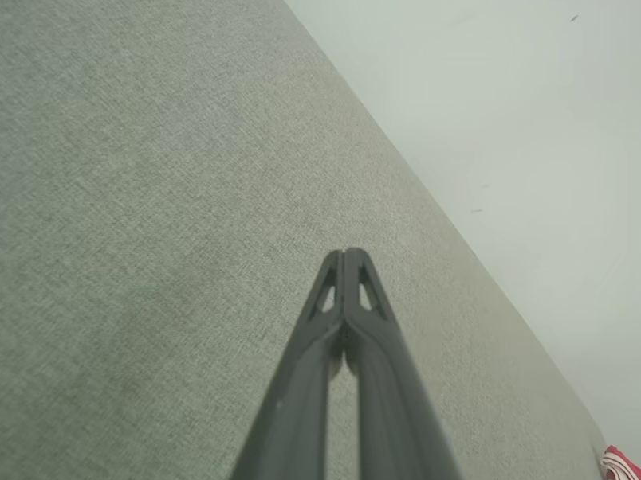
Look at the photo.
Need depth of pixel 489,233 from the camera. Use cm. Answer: Estimated at 65.9 cm.
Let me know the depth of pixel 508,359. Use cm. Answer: 40.8 cm, roughly.
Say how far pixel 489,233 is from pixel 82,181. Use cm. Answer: Roughly 63.6 cm in a straight line.
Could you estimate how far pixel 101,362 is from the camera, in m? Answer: Somewhere near 0.136 m.
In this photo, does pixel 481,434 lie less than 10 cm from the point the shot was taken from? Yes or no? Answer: No.
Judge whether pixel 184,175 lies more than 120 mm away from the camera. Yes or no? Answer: Yes.
